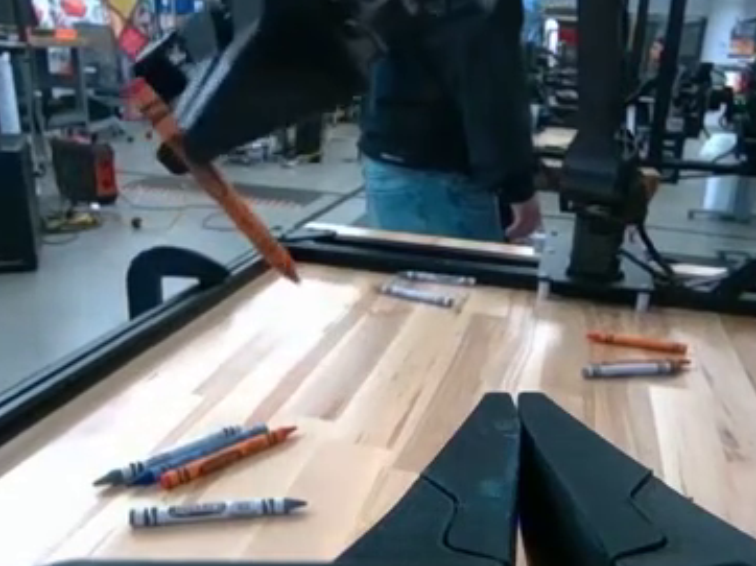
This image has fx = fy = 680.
If you covered the half of the photo that doesn't show the blue-grey crayon at [260, 506], which half would stay visible, right or left?
left
Someone who gets it wrong says the orange crayon at [214, 462] is on which side of the gripper in the camera view, right or left?
right
